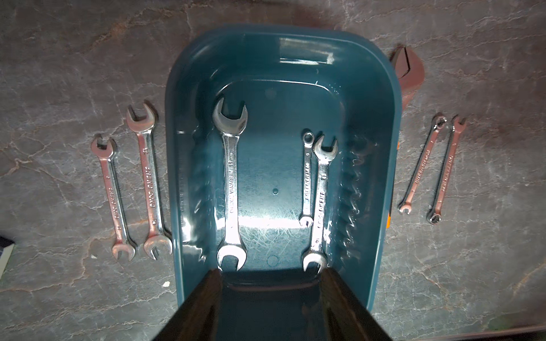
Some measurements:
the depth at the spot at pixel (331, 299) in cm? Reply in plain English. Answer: Somewhere near 8.0 centimetres.
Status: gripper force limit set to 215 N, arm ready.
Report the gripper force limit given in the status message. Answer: 215 N
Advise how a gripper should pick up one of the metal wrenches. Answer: Grip across the middle of the handle
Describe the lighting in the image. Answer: Dim, with bright reflections on the tub
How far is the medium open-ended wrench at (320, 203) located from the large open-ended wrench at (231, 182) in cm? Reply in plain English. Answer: 9.8 centimetres
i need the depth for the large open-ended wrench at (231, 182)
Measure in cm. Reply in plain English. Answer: Its depth is about 19.7 centimetres.
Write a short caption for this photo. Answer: Wrenches in and around a plastic tub
